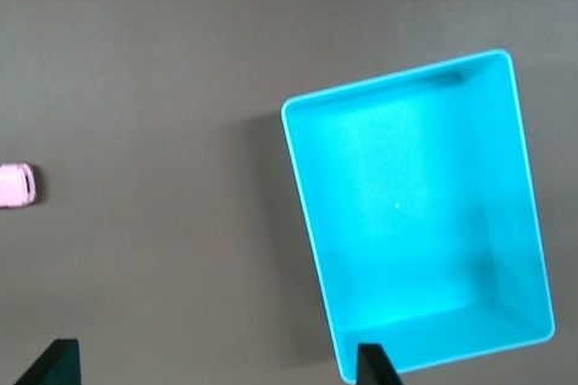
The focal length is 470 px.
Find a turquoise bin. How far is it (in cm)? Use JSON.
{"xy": [412, 169], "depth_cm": 58.9}
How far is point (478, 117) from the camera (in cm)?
55.9
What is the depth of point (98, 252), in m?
0.605
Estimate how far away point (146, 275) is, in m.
0.608
